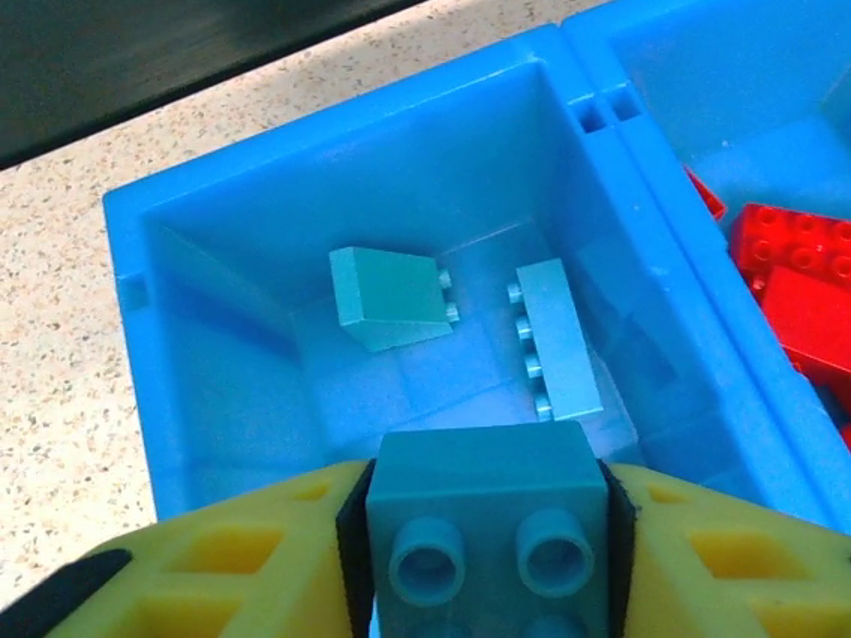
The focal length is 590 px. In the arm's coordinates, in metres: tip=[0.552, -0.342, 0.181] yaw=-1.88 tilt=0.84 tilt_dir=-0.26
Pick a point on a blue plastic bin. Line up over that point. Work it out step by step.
Blue plastic bin: at (790, 69)
Where the gripper would land: (487, 491)
Offset right in the image ~ 0.118 m
Offset up in the image ~ 0.168 m
Image right, in the arm's axes = (cos(yaw), sin(yaw)) = (cos(-1.88), sin(-1.88)) = (-0.304, -0.953)
Image up, in the arm's axes = (-sin(yaw), cos(yaw)) = (0.953, -0.304)
Move = offset right * image right + offset up * image up = 0.118 * (-0.304, -0.953) + 0.168 * (0.953, -0.304) = (0.124, -0.164) m
Goal = tip + move = (0.552, -0.342) + (0.124, -0.164) = (0.676, -0.506) m
Length of the move = sqrt(0.124**2 + (-0.164)**2) = 0.206 m
Lined up already (within 0.02 m)? 0.206 >= 0.02, so no
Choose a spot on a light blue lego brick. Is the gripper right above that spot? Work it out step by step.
Light blue lego brick: at (487, 517)
Where the gripper would land: (487, 491)
Offset right in the image ~ 0.001 m
Offset up in the image ~ -0.003 m
Image right, in the arm's axes = (cos(yaw), sin(yaw)) = (cos(-1.88), sin(-1.88)) = (-0.304, -0.953)
Image up, in the arm's axes = (-sin(yaw), cos(yaw)) = (0.953, -0.304)
Move = offset right * image right + offset up * image up = 0.001 * (-0.304, -0.953) + (-0.003) * (0.953, -0.304) = (-0.003, 0.000) m
Goal = tip + move = (0.552, -0.342) + (-0.003, 0.000) = (0.549, -0.342) m
Length of the move = sqrt((-0.003)**2 + 0.000**2) = 0.003 m
Lined up (within 0.02 m)? 0.003 < 0.02, so yes
